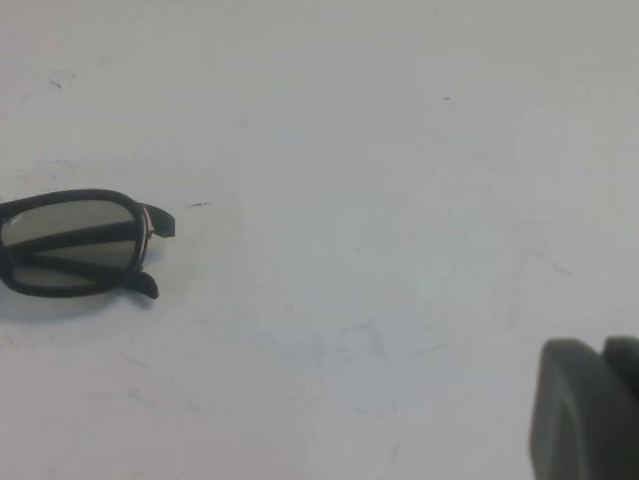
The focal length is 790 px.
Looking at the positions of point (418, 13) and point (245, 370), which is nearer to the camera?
point (245, 370)

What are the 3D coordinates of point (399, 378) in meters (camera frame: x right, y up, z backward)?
(0.029, -0.050, -0.287)

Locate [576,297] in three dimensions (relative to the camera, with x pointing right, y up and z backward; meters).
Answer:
(0.102, -0.023, -0.318)

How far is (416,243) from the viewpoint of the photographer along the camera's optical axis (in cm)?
33.4

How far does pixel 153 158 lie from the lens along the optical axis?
1.269 feet

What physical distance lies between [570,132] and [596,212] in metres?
0.055

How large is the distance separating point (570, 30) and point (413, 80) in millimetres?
101

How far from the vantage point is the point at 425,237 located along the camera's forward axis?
13.23 inches

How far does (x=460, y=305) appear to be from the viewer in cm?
31.0

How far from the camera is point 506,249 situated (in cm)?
33.6

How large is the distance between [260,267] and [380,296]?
0.170 feet

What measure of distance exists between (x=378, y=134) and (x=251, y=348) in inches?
5.69

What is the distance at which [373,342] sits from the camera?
11.71 inches

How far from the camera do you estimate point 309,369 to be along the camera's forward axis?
0.289 m

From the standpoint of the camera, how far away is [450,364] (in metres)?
0.297
